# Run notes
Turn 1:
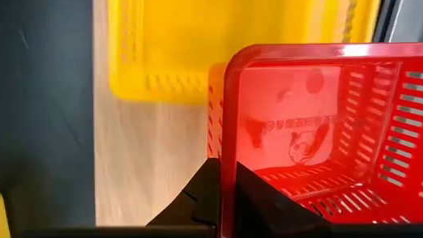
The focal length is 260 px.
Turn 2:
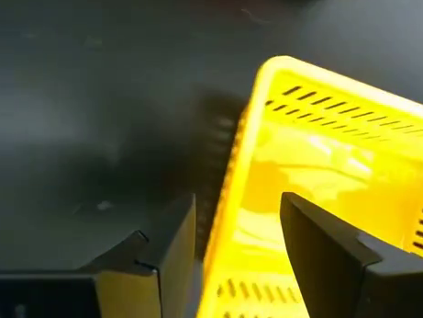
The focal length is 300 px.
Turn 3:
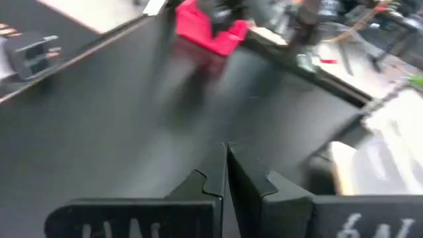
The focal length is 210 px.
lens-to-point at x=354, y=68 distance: 315.8 centimeters
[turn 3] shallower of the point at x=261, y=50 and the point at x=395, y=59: the point at x=261, y=50
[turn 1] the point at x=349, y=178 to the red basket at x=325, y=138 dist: 3.5 centimeters
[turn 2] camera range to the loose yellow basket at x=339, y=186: 16.5 centimeters
